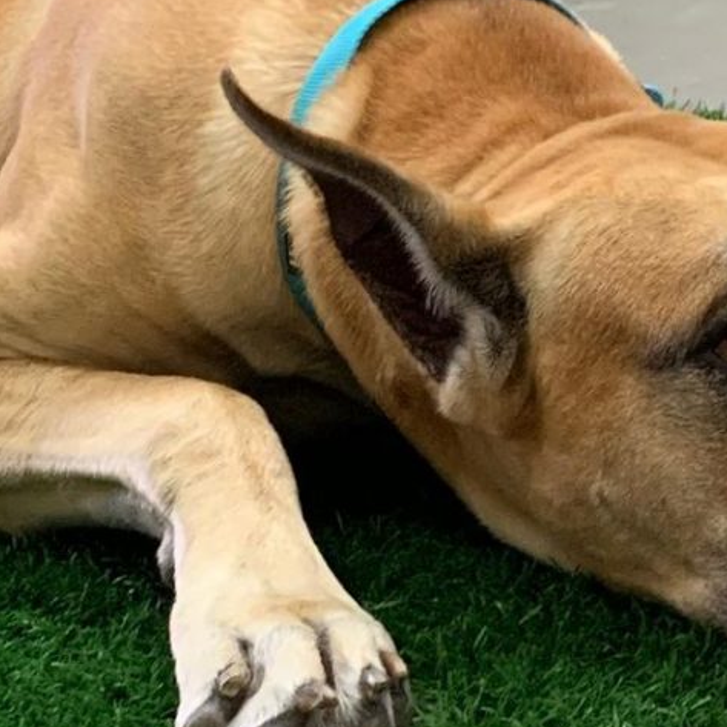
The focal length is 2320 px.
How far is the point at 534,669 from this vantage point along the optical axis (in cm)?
168

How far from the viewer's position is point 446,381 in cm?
173

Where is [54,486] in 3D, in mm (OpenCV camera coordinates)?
(-265, 105, 2024)

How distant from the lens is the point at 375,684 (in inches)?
62.2

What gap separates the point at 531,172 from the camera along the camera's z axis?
1777mm

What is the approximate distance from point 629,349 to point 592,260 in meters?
0.07

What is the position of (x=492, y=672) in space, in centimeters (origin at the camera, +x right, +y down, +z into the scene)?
(9, 22, 168)

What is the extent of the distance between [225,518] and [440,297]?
243 millimetres

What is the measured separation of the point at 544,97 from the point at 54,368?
0.50 m

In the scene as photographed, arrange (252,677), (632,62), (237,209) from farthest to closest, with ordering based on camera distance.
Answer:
(632,62)
(237,209)
(252,677)

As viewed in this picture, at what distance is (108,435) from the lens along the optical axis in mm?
1948

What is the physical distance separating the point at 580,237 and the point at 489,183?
6.4 inches

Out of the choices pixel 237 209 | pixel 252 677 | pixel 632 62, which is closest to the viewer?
pixel 252 677

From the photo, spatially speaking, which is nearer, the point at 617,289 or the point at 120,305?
the point at 617,289

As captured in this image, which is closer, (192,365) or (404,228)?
(404,228)

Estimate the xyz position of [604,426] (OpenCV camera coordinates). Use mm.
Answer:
(172, 45, 1653)

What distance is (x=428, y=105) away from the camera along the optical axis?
1.93m

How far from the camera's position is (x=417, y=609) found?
182 cm

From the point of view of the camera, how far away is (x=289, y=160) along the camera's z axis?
1.53 m

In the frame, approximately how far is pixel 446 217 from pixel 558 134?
0.75 feet

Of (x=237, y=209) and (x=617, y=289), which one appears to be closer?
(x=617, y=289)

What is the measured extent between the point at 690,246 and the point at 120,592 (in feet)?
1.98

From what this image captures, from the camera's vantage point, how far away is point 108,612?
191 cm
